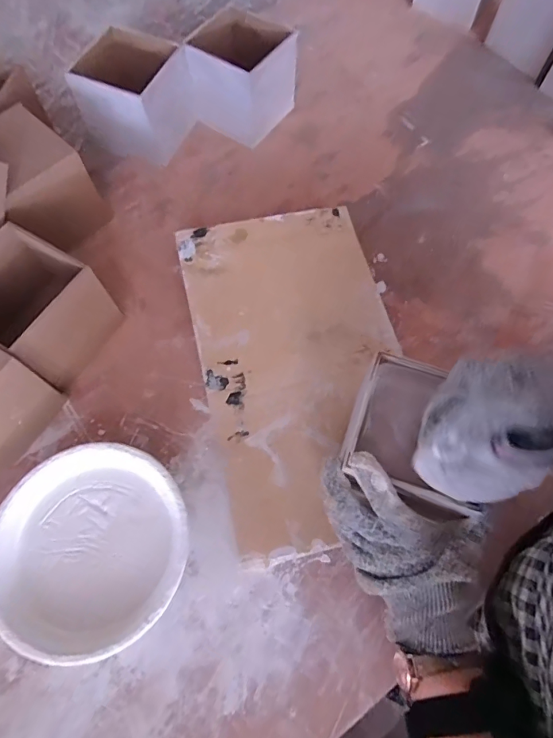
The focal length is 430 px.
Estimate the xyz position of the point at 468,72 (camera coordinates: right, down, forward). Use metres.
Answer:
(0.307, -0.474, 0.691)

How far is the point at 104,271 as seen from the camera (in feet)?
1.817

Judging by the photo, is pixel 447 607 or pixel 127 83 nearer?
pixel 447 607

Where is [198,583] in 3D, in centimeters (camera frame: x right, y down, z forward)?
(-7.4, 20.4, 41.1)

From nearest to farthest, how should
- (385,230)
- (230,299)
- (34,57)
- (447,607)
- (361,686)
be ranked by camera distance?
(447,607), (361,686), (230,299), (385,230), (34,57)

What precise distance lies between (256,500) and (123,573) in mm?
138

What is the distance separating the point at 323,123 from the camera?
0.670 meters

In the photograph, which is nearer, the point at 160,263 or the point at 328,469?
the point at 328,469

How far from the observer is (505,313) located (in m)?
0.535

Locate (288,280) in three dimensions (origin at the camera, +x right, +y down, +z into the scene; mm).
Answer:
(15, -110, 537)

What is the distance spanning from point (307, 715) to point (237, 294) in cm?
42.2

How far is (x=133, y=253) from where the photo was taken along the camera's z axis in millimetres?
561

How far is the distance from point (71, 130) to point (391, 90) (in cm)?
49.9

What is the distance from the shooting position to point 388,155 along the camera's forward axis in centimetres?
64.0

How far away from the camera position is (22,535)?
0.387 metres

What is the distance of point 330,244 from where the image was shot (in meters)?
0.566

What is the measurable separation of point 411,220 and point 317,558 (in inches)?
17.69

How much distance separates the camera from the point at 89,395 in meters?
0.490

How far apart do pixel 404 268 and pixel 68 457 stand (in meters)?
0.448

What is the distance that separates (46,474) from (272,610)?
246 millimetres

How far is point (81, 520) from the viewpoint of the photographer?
40.4 centimetres

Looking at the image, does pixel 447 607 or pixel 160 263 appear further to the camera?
pixel 160 263

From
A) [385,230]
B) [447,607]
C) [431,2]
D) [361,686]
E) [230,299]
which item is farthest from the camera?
[431,2]
